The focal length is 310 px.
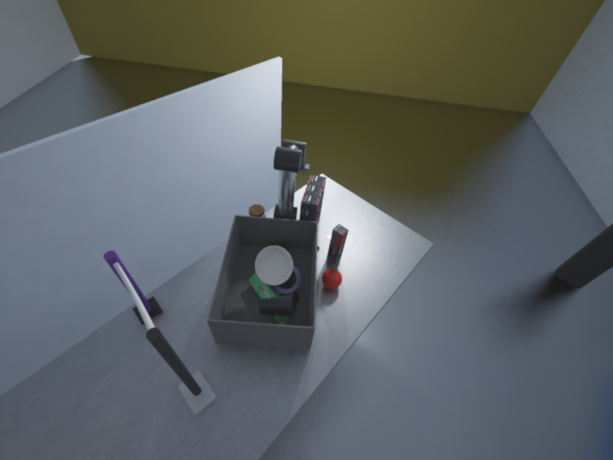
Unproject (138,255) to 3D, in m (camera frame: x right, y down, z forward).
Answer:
(-0.731, 0.112, 1.356)

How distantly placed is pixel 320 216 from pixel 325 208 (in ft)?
0.18

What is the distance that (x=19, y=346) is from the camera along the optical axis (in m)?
1.16

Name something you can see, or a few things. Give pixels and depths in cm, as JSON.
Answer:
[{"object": "bowl", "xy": [273, 265], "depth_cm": 106.4}, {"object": "box", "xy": [313, 198], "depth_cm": 112.2}, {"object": "cup", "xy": [279, 306], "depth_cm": 94.4}]

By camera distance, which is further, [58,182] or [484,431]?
[484,431]

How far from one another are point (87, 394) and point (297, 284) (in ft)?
2.20

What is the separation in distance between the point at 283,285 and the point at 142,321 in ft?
1.55

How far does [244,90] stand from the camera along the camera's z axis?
1.29m

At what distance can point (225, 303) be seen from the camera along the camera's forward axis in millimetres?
1062

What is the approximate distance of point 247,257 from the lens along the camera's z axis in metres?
1.20

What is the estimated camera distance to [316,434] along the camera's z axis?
1599mm

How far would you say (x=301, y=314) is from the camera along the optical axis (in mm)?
1070

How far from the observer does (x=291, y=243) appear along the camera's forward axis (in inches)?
48.11

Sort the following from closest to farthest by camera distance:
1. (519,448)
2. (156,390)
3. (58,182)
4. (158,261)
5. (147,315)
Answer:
(147,315), (156,390), (58,182), (158,261), (519,448)

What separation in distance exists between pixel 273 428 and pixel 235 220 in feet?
2.15

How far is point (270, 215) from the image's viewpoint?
4.456 feet

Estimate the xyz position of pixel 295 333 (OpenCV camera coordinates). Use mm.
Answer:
(-32, 300, 901)

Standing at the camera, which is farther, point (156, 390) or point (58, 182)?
point (58, 182)
